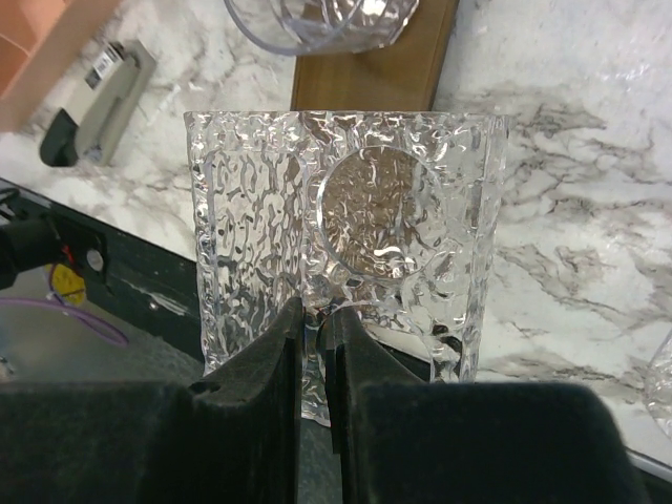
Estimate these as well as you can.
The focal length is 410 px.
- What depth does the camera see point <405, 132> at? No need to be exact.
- 129 mm
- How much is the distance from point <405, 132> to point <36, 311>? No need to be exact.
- 727 mm
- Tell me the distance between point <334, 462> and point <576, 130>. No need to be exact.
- 382 mm
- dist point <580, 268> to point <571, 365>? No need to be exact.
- 75 mm
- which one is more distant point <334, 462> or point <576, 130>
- point <334, 462>
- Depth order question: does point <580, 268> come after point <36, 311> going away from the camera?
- no
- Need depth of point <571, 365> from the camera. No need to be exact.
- 294 mm
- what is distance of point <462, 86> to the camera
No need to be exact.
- 269 mm
